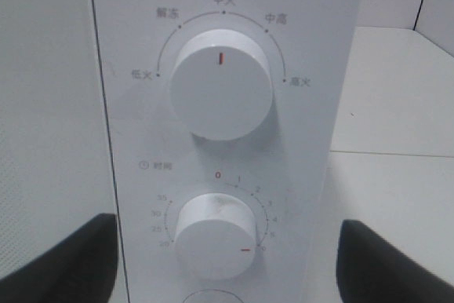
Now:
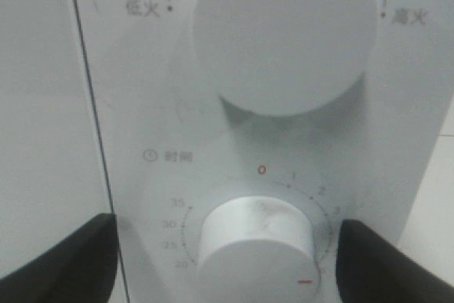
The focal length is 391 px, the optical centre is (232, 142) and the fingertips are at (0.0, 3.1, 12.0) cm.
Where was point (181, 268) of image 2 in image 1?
[164, 246]
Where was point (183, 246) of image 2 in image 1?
[166, 229]
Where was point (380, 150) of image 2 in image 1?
[293, 162]
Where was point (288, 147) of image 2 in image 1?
[234, 160]
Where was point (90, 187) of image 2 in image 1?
[103, 187]
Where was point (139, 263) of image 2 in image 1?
[134, 243]
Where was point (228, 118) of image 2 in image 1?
[194, 141]
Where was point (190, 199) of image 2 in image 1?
[171, 195]
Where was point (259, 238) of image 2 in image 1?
[214, 219]
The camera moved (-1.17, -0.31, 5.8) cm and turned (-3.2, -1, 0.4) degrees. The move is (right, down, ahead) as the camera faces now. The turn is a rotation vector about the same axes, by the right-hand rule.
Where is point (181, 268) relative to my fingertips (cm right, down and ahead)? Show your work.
Same point in image 1: (164, 246)
Lens distortion: small
Without the rotation = (164, 246) rotated by (3.2, 1, -0.4) degrees = (172, 223)
Parallax in y = 223 - 268 = -45 px
Pixels from centre = 223 - 142 = 81 px
Depth = (focal length * move down - pixels from centre * move ahead) / parallax = (391 * (-0.31) - 81 * 5.8) / (-45) = (-121.21 - 469.8) / (-45) = -591.01 / (-45) = 13.1 cm
Right of the camera = (x - centre x) * depth / focal length = (181 - 232) * 13.1 / 391 = -1.7 cm
Down from the camera = (y - centre y) * depth / focal length = (268 - 142) * 13.1 / 391 = 4.2 cm
From the fingertips = (right, down, depth) - fingertips = (-1.7, 4.2, 13.1) - (0.0, 3.1, 12.0) = (-1.7, 1.1, 1.1) cm
Between the fingers? maybe
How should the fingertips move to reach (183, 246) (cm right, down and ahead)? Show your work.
Same point in image 1: (166, 229)
Lens distortion: small
Without the rotation = (166, 229) rotated by (3.2, 1, -0.4) degrees = (174, 207)
Parallax in y = 207 - 246 = -39 px
Pixels from centre = 207 - 142 = 65 px
Depth = (focal length * move down - pixels from centre * move ahead) / parallax = (391 * (-0.31) - 65 * 5.8) / (-39) = (-121.21 - 377) / (-39) = -498.21 / (-39) = 12.8 cm
Right of the camera = (x - centre x) * depth / focal length = (183 - 232) * 12.8 / 391 = -1.6 cm
Down from the camera = (y - centre y) * depth / focal length = (246 - 142) * 12.8 / 391 = 3.4 cm
From the fingertips = (right, down, depth) - fingertips = (-1.6, 3.4, 12.8) - (0.0, 3.1, 12.0) = (-1.6, 0.3, 0.8) cm
Between the fingers? maybe
